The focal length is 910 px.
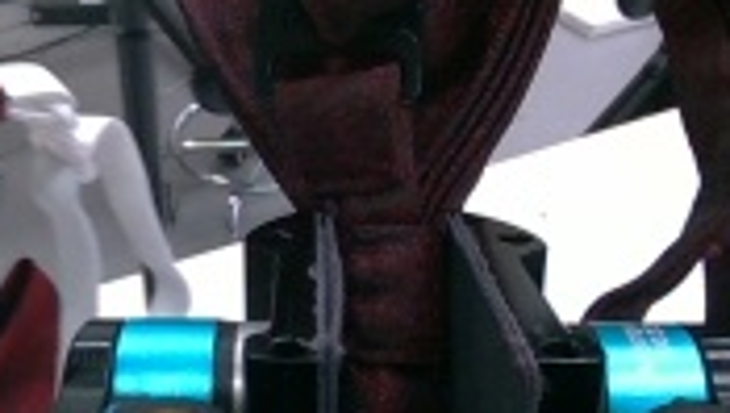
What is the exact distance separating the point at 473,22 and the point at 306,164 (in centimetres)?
2.5

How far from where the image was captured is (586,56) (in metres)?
2.029

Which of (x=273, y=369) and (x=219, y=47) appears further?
(x=219, y=47)

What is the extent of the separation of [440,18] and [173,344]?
1.82 inches

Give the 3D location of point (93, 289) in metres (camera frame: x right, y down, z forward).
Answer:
(-0.051, 0.016, 0.167)

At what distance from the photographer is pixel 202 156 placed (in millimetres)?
1523

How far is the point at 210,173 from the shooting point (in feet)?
4.931

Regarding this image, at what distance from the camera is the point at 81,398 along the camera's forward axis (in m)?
0.080

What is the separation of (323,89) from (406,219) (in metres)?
0.016

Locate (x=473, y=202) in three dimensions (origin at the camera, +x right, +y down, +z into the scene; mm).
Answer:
(54, -2, 464)

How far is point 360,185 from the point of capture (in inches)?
3.81

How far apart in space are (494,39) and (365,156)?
2.0cm

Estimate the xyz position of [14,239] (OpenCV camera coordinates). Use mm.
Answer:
(-570, 54, 1431)

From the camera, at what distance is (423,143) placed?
10.0 centimetres

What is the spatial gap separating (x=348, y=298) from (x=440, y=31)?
3.1cm

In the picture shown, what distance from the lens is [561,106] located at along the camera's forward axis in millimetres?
1845

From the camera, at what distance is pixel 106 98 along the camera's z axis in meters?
1.773

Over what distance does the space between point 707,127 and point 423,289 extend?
0.135 ft

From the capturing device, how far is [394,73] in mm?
95
